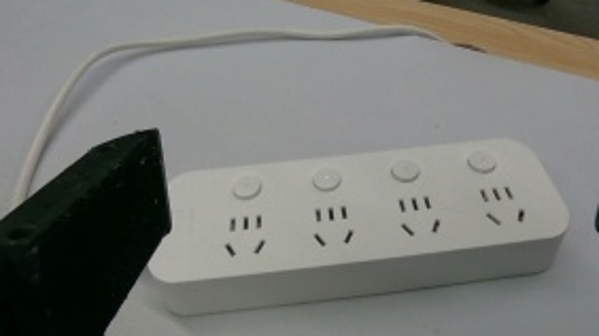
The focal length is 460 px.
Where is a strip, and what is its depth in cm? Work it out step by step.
Pixel: (360, 224)
Edges: (348, 156), (363, 293)
Span in the image = √((363 - 348)² + (293 - 156)²) = 138 px
Actual span ≈ 7.2 cm
Distance = focal length · actual span / span in the image = 460 · 7.2 / 138 = 24.0 cm
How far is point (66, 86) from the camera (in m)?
0.35
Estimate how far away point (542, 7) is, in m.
1.68
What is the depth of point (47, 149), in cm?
31.6
